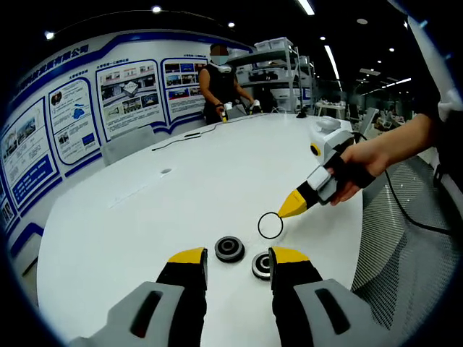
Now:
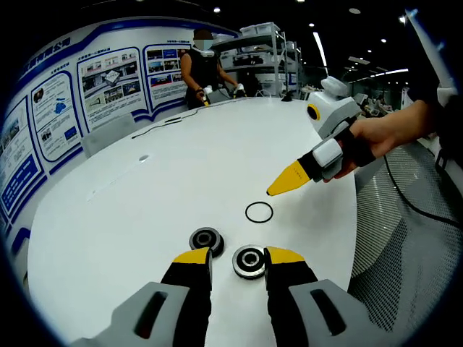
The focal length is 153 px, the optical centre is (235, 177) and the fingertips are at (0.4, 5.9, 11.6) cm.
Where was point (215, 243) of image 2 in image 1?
[238, 250]
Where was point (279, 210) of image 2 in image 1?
[289, 224]
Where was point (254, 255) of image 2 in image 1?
[270, 259]
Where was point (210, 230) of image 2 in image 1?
[233, 239]
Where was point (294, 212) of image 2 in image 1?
[303, 226]
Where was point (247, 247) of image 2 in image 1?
[264, 253]
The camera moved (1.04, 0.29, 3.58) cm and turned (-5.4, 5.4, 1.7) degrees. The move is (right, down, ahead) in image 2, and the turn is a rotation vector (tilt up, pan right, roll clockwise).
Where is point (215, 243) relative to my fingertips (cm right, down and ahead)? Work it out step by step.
Match in image 1: (238, 250)
Lens distortion: too large to triangulate
Depth ≈ 17.6 cm
Right of the camera ≈ -2.5 cm
Down from the camera ≈ 8.2 cm
Offset = (right, down, depth) - fingertips = (-2.5, 8.2, 17.6) - (0.4, 5.9, 11.6) = (-2.9, 2.3, 6.0) cm
Is that point where the fingertips would close? no
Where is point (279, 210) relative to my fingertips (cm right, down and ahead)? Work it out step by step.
Match in image 1: (289, 224)
Lens distortion: small
With the camera's turn undone = (289, 224) rotated by (5.4, -5.4, -1.7) degrees = (273, 206)
Shift in x = 273 - 279 = -6 px, too small to triangulate
Depth ≈ 23.5 cm
Right of the camera ≈ 7.0 cm
Down from the camera ≈ 5.4 cm
Offset = (right, down, depth) - fingertips = (7.0, 5.4, 23.5) - (0.4, 5.9, 11.6) = (6.6, -0.5, 11.9) cm
Is that point where the fingertips would close? no
